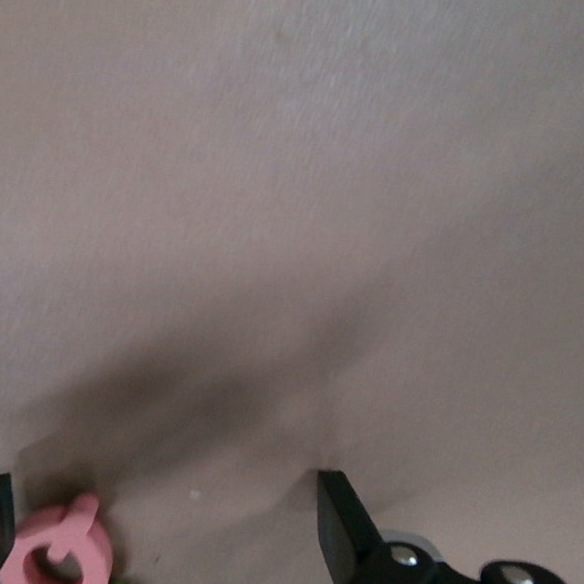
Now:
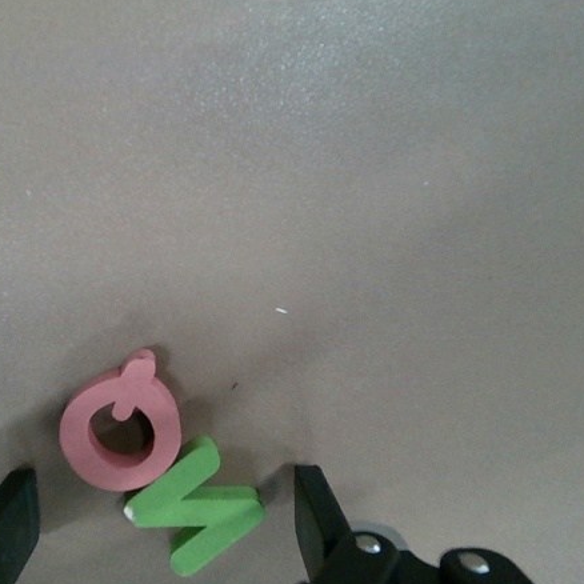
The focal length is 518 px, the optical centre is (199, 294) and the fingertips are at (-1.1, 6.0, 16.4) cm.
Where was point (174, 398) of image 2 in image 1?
[107, 544]
